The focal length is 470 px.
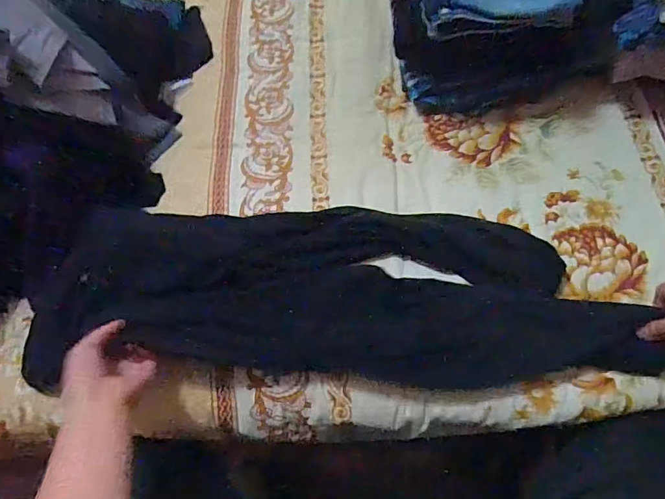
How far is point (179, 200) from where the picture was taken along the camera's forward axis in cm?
65.6

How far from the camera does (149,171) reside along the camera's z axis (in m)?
0.686

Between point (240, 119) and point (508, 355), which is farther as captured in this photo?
point (240, 119)

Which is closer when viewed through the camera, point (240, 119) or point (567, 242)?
point (567, 242)

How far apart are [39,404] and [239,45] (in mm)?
588

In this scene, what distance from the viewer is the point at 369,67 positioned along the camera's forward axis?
0.744 m

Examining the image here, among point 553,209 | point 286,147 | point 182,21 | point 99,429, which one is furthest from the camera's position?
point 182,21

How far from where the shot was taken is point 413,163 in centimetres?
67.4

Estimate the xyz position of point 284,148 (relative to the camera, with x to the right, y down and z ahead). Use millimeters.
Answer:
(-69, -148, 692)

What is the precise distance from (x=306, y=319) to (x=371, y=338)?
8.1 centimetres

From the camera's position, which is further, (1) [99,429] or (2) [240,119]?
(2) [240,119]

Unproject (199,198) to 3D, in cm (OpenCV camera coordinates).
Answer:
(-18.1, -7.0, 65.5)

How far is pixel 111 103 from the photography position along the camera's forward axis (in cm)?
65.1

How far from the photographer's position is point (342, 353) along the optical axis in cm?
55.8

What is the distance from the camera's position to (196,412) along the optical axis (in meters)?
0.552

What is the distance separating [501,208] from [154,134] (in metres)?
0.509

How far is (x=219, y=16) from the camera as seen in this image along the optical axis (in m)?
0.807

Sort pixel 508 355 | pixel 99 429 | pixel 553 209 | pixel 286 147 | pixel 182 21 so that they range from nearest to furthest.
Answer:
1. pixel 99 429
2. pixel 508 355
3. pixel 553 209
4. pixel 286 147
5. pixel 182 21

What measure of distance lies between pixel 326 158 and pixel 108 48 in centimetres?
33.3

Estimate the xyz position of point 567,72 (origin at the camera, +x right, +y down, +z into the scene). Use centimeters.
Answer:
(32.9, -24.7, 63.0)

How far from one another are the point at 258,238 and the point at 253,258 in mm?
26

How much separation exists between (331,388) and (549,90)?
0.512 m

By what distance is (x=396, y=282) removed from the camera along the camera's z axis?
1.895 ft
